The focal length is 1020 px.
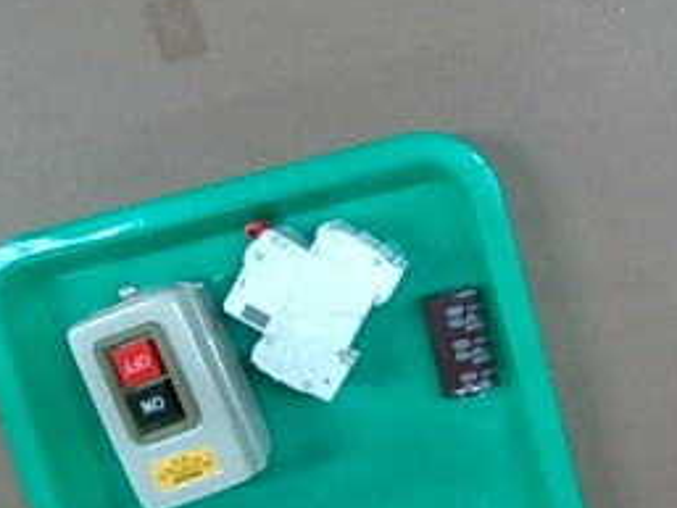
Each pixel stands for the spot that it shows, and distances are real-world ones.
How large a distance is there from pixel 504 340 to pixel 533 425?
0.141 feet

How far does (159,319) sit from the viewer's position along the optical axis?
48.2 centimetres

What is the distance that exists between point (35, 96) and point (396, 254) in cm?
19.2

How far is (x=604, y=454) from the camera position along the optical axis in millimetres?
505

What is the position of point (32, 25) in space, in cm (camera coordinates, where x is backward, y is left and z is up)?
(-52.8, 14.4, 10.9)

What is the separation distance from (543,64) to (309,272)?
0.494 ft

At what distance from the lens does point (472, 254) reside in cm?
50.3

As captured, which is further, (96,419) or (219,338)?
(96,419)

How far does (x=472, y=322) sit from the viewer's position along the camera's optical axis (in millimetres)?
482

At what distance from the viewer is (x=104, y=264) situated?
1.748ft

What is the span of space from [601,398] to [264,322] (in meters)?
0.172

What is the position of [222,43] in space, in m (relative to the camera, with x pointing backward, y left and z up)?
(-0.515, 0.053, 0.101)

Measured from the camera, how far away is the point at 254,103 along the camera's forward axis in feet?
1.690

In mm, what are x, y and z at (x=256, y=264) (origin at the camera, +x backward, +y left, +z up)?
(-488, 36, -6)

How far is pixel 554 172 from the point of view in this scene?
495 millimetres

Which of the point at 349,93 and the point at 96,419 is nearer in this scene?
the point at 349,93

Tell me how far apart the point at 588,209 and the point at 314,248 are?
0.443 feet

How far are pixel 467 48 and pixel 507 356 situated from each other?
0.494 feet

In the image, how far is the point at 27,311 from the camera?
534 mm

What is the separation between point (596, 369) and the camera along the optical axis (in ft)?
1.646
